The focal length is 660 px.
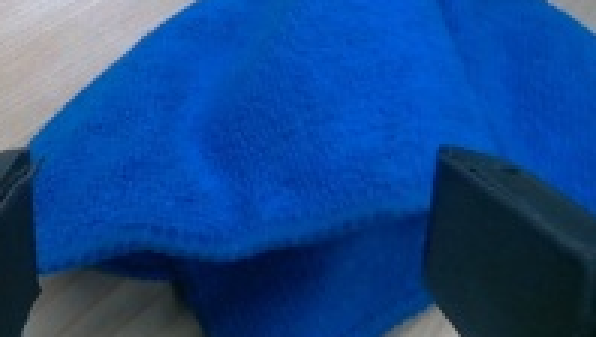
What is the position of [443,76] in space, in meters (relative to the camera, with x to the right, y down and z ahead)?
(0.030, -0.020, 0.150)

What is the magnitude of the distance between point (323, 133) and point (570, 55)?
95mm

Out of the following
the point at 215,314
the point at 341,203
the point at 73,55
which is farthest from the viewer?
the point at 73,55

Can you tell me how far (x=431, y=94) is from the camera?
0.145 meters

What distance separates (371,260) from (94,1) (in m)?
0.129

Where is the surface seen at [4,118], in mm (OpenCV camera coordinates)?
(-88, -15, 184)

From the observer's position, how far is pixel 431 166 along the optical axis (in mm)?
130

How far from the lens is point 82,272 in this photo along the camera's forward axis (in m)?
0.162

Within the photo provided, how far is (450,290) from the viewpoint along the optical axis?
101 millimetres

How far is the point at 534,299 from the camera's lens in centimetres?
8.4

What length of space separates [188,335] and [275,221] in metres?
0.043

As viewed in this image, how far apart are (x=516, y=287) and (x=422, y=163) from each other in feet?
0.156

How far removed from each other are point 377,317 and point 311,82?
0.057 meters

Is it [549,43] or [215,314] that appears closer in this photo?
[215,314]

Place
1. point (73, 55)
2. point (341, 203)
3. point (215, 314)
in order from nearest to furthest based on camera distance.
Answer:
point (341, 203) < point (215, 314) < point (73, 55)

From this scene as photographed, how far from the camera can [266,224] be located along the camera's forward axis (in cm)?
13.5

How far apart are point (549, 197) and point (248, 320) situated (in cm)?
8.3

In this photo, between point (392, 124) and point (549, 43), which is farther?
point (549, 43)

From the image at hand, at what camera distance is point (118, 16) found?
21.4 centimetres

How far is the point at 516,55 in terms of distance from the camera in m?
0.202

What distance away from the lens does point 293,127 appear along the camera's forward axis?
14.2 cm

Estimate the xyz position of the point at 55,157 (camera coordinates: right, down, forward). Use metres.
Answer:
(-0.058, -0.002, 0.148)

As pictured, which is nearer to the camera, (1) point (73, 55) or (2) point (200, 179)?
(2) point (200, 179)
